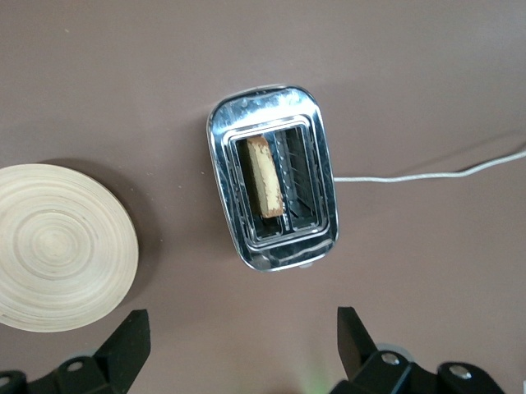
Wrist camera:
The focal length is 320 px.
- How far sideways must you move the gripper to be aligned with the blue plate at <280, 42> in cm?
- not in the image
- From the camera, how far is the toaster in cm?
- 40.2 cm
